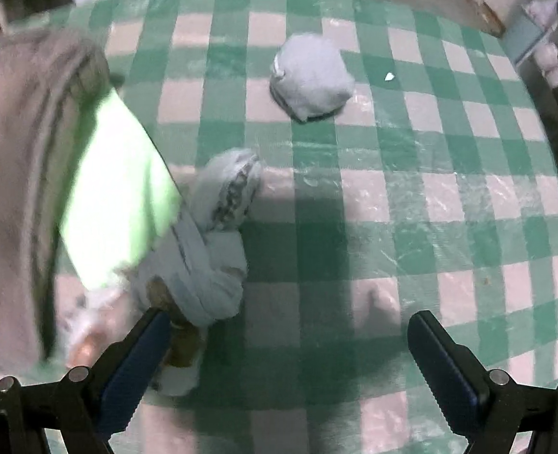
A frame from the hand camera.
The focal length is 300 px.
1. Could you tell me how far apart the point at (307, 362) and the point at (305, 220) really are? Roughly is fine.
Approx. 80 millimetres.
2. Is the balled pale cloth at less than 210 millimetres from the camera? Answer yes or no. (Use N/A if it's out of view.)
Yes.
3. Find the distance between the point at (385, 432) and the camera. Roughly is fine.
Approx. 134 millimetres.
